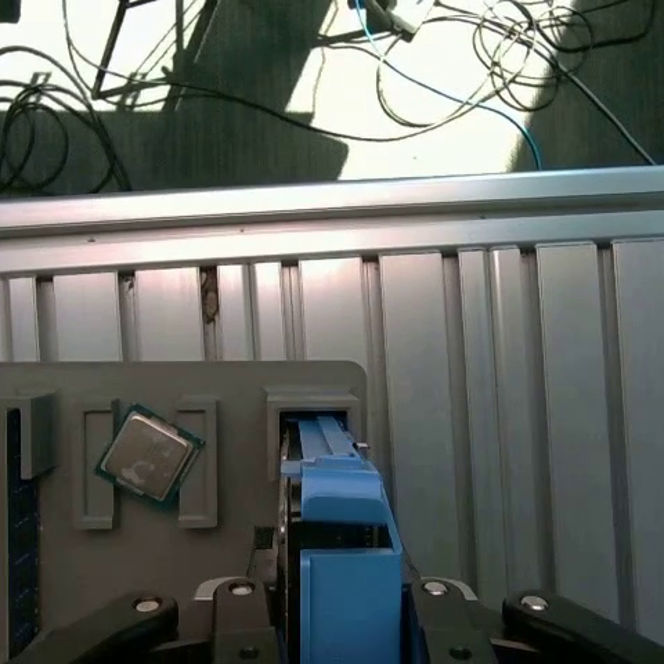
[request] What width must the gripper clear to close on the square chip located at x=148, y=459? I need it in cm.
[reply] 3.5 cm
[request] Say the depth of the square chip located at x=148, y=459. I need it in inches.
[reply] 9.7 in
